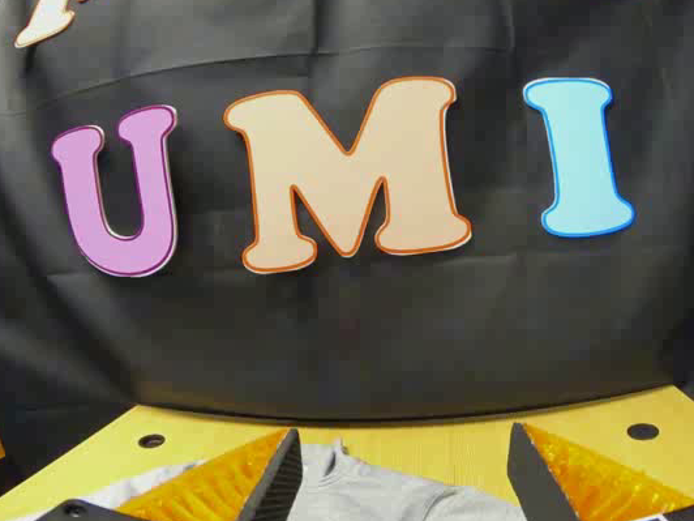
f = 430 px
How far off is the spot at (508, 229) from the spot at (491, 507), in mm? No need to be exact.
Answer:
456
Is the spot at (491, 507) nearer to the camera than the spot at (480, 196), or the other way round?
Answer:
spot at (491, 507)
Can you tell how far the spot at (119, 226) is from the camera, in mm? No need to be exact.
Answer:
645
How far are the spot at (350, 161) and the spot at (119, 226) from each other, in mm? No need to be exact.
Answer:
413
